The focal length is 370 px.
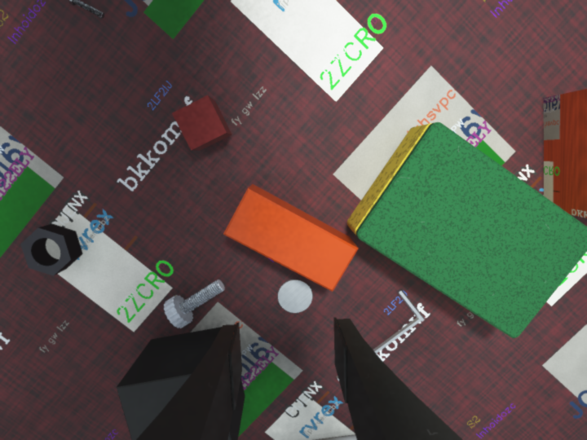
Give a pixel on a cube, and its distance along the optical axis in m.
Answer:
(166,378), 0.193 m

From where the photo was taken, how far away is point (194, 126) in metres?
0.20

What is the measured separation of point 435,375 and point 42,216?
273 mm

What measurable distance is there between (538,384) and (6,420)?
361mm

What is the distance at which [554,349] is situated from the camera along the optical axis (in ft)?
0.82

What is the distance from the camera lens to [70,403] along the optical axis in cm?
25.1

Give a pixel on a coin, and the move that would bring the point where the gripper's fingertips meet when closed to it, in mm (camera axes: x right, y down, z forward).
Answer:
(294, 296), offset (3, 9, 118)

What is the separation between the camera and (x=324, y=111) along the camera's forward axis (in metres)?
0.22

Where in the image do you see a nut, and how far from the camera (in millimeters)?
[41, 253], 227 millimeters

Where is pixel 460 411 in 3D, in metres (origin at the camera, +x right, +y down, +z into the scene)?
(0.115, 0.132, 0.258)

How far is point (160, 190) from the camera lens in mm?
227

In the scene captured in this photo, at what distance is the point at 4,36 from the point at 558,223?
321 mm

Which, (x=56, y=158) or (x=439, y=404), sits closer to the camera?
(x=56, y=158)

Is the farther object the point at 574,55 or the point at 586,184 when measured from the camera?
the point at 574,55

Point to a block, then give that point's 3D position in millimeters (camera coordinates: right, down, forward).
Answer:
(291, 237), at (-1, 9, 202)

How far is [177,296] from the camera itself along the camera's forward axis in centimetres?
23.3

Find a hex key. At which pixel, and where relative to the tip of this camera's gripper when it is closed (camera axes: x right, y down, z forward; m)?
(405, 327), offset (0.075, 0.030, 0.123)

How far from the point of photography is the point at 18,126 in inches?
8.63

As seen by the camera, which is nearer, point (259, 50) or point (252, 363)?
point (259, 50)

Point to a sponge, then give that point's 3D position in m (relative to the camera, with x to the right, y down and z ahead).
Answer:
[469, 227], at (0.093, 0.004, 0.197)

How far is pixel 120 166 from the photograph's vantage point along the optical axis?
0.736 ft

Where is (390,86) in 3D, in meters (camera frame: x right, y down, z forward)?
(0.057, -0.078, 0.219)

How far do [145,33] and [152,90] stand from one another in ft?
0.10
